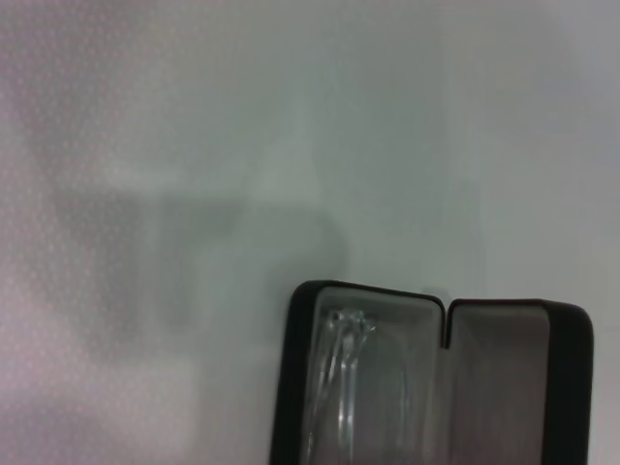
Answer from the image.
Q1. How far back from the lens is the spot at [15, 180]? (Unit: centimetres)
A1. Close to 14.1 centimetres.

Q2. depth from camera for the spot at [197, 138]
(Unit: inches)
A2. About 6.8 inches.

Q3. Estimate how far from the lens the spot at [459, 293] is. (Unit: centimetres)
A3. I'd say 24.5 centimetres.

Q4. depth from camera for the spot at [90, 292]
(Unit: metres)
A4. 0.152 metres or so.

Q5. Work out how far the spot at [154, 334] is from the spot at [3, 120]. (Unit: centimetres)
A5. It comes to 6.6 centimetres.

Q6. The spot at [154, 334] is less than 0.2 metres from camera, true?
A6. Yes.

